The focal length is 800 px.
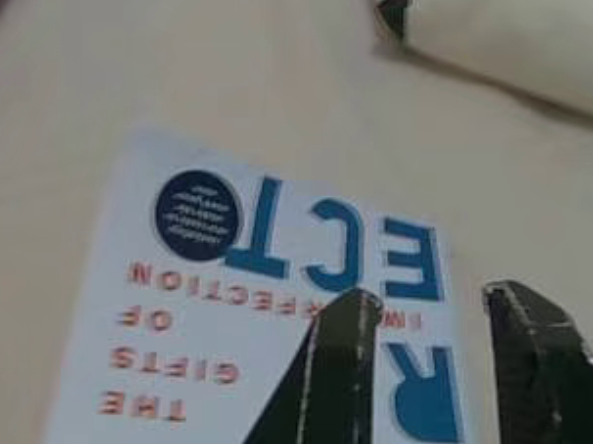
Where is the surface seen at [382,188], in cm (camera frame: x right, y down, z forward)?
(4.3, -1.6, 39.0)

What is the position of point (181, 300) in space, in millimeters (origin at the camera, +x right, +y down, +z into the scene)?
(-41, 28, 298)

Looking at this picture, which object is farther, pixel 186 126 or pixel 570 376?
pixel 186 126

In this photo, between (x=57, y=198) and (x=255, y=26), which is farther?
(x=255, y=26)

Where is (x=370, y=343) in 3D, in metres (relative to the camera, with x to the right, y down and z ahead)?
(0.009, 0.014, 0.093)

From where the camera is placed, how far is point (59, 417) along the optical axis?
265mm

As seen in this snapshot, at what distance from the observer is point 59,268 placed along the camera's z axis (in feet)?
1.205

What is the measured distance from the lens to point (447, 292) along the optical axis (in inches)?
13.10

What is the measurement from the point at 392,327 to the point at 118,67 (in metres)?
0.245

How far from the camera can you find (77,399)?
0.884 ft

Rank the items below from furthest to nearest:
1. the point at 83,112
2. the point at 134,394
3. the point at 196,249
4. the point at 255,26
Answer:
the point at 255,26
the point at 83,112
the point at 196,249
the point at 134,394

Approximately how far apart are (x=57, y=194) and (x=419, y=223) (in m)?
0.176

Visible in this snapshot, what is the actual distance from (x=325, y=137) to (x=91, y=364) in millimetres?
188

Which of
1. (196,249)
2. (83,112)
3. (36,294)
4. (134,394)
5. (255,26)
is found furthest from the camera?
(255,26)

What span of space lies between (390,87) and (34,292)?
0.705 ft

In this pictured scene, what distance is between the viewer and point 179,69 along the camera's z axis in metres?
0.465

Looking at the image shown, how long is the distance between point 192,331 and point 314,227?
0.069 meters

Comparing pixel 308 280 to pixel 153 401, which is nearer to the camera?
pixel 153 401

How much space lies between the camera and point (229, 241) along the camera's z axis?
31.4 centimetres

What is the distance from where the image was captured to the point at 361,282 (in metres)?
0.326

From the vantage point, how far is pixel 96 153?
41.8 centimetres

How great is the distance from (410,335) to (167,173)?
0.113m

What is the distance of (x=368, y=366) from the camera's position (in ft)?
0.291
